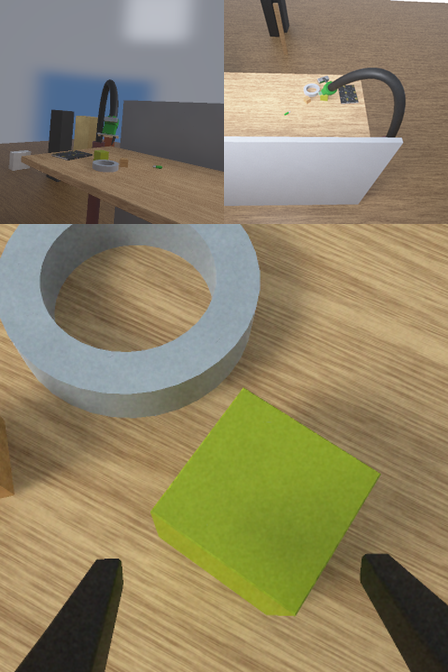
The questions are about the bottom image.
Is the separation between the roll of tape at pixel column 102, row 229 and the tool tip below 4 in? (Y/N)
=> N
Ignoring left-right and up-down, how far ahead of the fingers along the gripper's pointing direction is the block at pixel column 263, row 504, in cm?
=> 4.0 cm
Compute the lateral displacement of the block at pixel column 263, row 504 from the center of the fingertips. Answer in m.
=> Right 0.011 m
